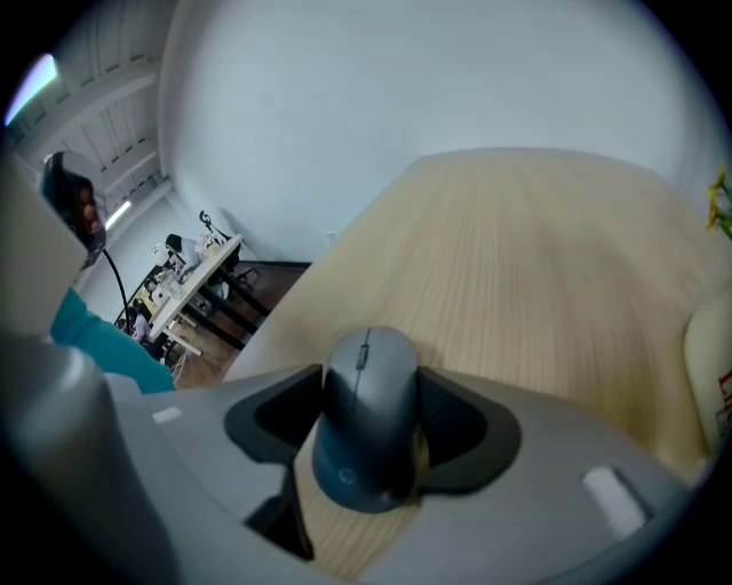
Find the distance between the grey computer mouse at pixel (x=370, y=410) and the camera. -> about 7.5 cm
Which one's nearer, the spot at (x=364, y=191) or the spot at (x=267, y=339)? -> the spot at (x=267, y=339)
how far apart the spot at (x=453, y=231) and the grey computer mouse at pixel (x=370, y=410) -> about 20.2 cm
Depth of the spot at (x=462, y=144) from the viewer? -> about 47.9 cm
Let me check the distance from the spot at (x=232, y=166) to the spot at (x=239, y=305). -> about 173.1 cm
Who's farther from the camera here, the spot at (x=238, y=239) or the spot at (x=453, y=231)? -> the spot at (x=238, y=239)
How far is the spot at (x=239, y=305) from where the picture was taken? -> about 204.9 cm
